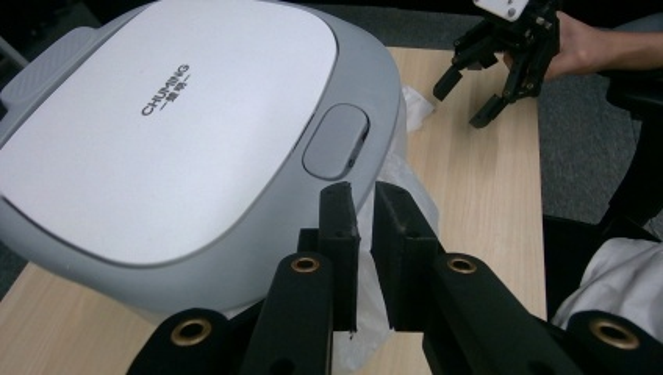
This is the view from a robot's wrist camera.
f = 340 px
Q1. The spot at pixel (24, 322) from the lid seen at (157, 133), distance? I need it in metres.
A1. 0.397

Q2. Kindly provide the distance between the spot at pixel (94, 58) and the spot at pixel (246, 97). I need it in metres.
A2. 0.107

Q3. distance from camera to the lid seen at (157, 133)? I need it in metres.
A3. 0.164

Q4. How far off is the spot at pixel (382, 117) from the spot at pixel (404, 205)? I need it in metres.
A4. 0.081

